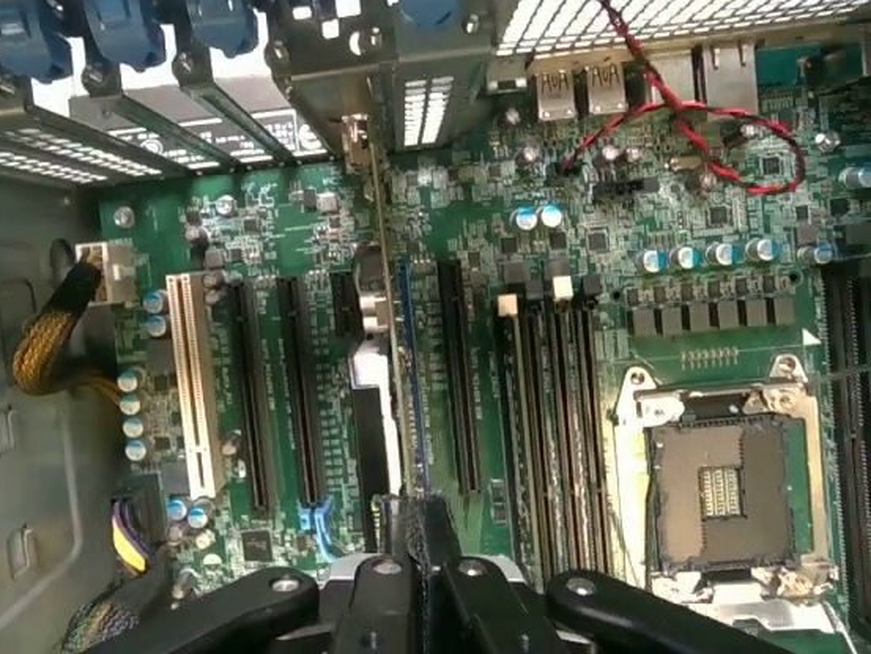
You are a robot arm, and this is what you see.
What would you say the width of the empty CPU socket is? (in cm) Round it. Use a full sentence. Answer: Side to side, the width of the empty CPU socket is about 5 centimeters.
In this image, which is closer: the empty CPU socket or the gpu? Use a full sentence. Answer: Looking at the empty CPU socket and the gpu, the camera sits closer to the gpu.
